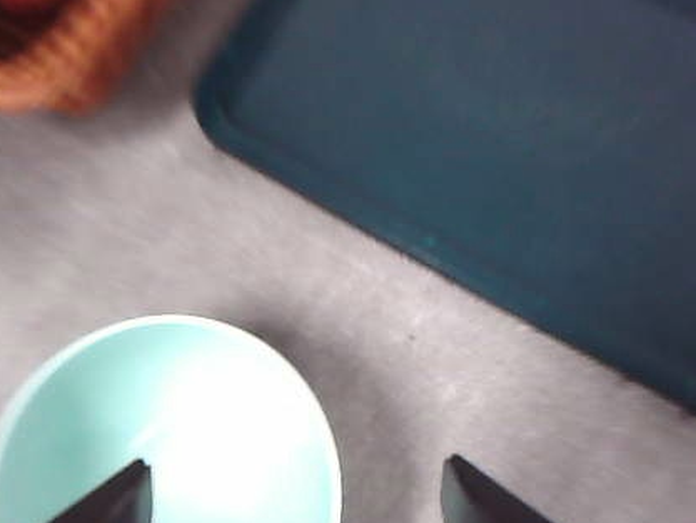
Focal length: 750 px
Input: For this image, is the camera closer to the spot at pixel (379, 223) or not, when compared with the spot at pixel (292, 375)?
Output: no
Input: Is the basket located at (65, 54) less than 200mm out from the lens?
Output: no
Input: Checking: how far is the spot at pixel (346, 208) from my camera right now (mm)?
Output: 316mm
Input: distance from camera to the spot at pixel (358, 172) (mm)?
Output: 324mm
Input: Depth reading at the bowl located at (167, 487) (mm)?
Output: 288mm
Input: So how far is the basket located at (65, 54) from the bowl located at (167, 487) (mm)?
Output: 171mm
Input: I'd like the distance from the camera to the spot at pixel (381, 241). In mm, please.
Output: 313mm
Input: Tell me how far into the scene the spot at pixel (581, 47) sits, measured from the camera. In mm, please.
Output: 332mm
